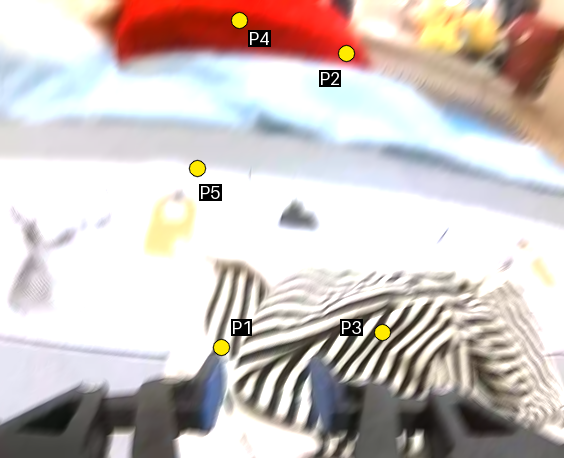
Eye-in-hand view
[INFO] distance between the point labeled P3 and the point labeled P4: 63.7 centimetres
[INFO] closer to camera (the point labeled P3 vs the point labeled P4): the point labeled P3
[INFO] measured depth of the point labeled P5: 57.6 centimetres
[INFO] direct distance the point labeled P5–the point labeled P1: 32.4 centimetres
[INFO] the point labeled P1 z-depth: 33.4 centimetres
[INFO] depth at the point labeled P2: 75.2 centimetres
